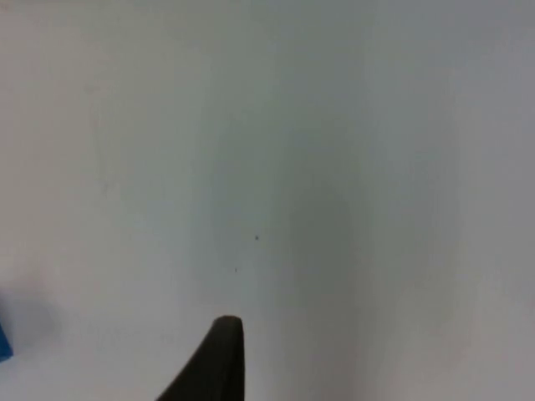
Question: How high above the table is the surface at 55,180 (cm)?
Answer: 0.0 centimeters

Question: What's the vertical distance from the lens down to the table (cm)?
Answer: 35.3 centimeters

